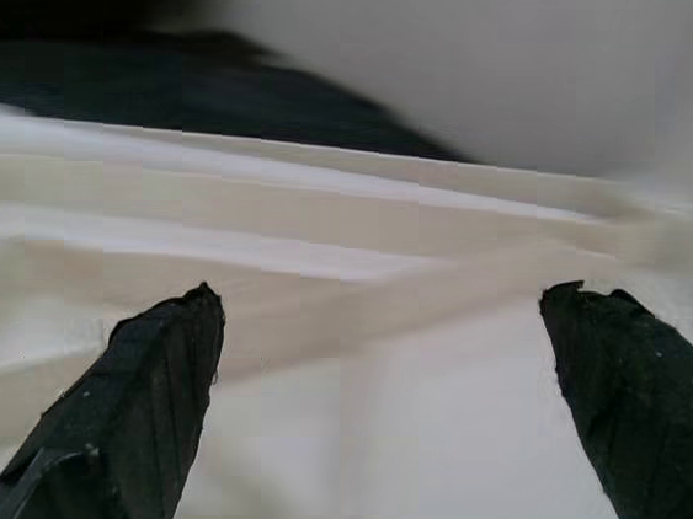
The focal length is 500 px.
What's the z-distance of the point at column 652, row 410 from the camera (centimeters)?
6.8 centimeters
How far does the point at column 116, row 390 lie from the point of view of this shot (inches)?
2.6 inches
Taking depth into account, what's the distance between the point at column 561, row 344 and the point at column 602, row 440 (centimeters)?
2.0 centimeters
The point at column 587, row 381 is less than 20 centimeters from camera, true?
yes
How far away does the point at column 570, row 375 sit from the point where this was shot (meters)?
0.091 meters
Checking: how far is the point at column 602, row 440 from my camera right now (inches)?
3.1 inches
